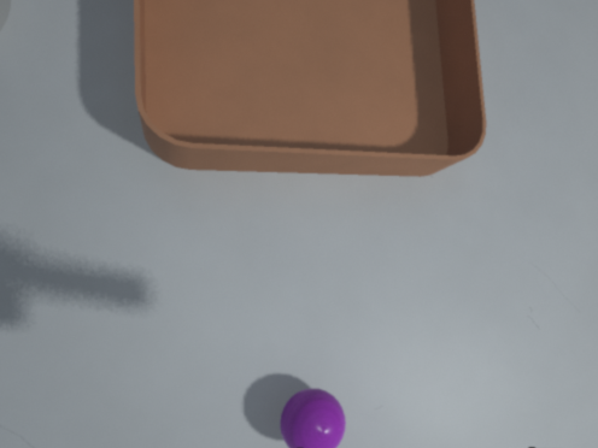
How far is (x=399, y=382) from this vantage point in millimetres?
296

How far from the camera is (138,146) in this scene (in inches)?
10.82

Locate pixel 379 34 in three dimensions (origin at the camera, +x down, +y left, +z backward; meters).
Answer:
(-0.145, -0.062, -0.331)

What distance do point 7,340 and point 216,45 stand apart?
217 mm

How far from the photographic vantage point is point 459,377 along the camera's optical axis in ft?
1.015

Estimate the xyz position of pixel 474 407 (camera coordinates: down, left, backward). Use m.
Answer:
(0.137, -0.131, -0.309)

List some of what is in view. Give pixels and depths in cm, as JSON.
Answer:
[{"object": "ball", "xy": [312, 423], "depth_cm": 23.9}, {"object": "tray", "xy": [308, 60], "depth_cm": 31.2}]

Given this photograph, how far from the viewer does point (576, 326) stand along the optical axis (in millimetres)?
345

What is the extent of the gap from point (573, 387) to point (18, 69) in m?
0.453

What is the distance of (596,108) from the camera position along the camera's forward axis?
1.270 ft

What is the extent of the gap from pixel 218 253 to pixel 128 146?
8.6cm

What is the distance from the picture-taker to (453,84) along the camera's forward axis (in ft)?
1.072

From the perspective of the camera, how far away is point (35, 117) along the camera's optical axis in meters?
0.262

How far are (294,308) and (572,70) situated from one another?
33.6cm

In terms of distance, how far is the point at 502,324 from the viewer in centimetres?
32.6
